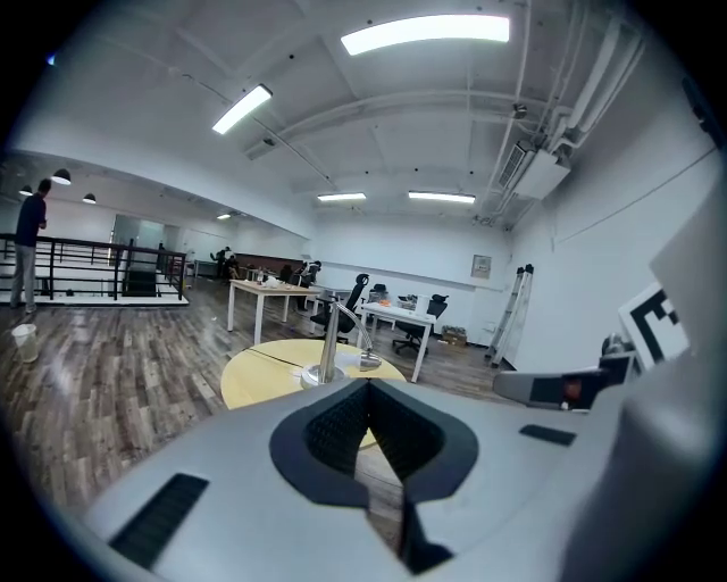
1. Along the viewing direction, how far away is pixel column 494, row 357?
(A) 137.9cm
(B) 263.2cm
B
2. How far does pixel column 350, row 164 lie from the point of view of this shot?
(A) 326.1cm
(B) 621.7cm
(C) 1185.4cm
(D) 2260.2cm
A
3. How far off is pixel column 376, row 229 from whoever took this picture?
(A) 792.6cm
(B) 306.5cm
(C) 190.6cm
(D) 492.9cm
D
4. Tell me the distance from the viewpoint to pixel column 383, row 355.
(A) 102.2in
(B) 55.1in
A
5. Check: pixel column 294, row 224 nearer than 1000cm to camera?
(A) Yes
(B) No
A
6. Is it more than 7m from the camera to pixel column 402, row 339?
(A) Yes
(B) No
B
